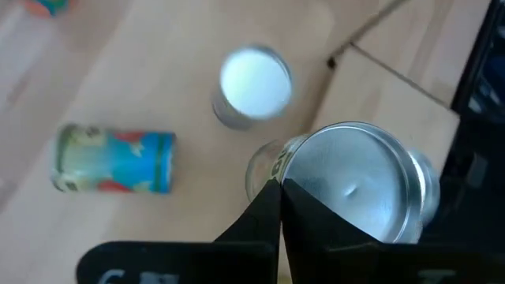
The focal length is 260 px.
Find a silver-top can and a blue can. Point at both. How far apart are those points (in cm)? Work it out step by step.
Silver-top can: pixel (251, 98), depth ≈ 22.9 cm
Blue can: pixel (109, 160), depth ≈ 22.7 cm
Difference across the image ≈ 13.8 cm
Depth difference = 22.9 - 22.7 = 0.2 cm
Straight-line distance = √(difference across the image² + depth difference²) = √(13.8² + 0.2²) = 13.8 cm
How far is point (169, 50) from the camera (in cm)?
30.3
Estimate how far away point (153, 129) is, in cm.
29.7
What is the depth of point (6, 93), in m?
0.261
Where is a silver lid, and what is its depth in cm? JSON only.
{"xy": [351, 165], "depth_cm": 12.2}
